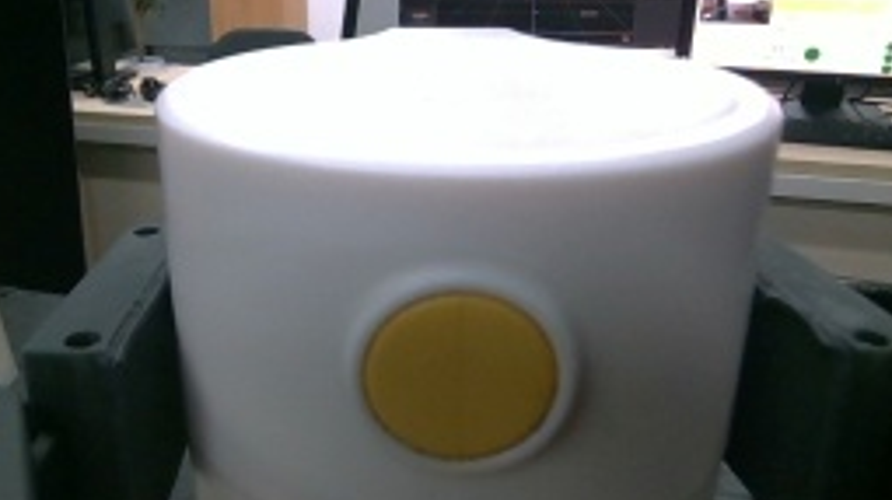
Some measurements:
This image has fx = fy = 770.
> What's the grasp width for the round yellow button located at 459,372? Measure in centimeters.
Approximately 1.6cm.
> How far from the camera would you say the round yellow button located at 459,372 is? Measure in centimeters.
Approximately 6.3cm.
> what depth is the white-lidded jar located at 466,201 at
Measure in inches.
Approximately 2.3in.
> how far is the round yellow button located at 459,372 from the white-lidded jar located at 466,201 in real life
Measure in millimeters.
Approximately 15mm.
